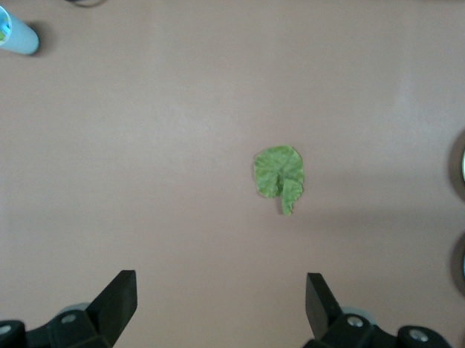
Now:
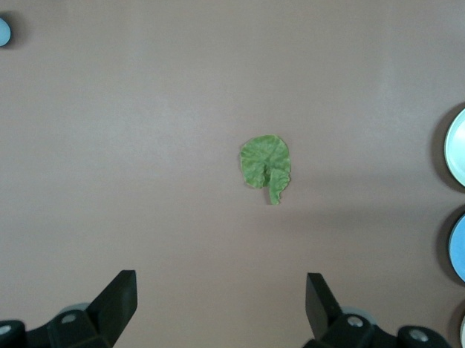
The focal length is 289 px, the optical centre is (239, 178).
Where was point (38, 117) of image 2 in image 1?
[60, 122]
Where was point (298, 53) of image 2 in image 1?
[315, 65]
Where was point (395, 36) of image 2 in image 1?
[414, 49]
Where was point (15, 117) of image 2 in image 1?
[39, 122]
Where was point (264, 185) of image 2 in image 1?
[277, 195]
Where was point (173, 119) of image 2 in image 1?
[189, 127]
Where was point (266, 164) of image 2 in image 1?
[279, 174]
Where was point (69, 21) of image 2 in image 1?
[92, 30]
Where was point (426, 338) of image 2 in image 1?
on the gripper
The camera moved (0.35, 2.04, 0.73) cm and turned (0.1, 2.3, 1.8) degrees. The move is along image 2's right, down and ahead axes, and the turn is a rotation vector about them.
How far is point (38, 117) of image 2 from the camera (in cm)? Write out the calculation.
Match in image 1: (60, 122)
Lens distortion: small
Without the rotation = (60, 122) rotated by (-0.1, -2.3, -1.8) degrees = (42, 127)
Shift in y = 127 - 117 = 10 px
Pixels from centre = 127 - 178 = -51 px
Depth = (focal length * move down - pixels from centre * move ahead) / shift = (289 * 2.04 - (-51) * 0.73) / 10 = (589.56 - (-37.23)) / 10 = 626.79 / 10 = 62.7 cm
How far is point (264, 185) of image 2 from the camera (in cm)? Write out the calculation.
Match in image 1: (277, 195)
Lens distortion: small
Without the rotation = (277, 195) rotated by (-0.1, -2.3, -1.8) degrees = (266, 194)
Shift in y = 194 - 185 = 9 px, too small to triangulate
Depth: about 61.8 cm
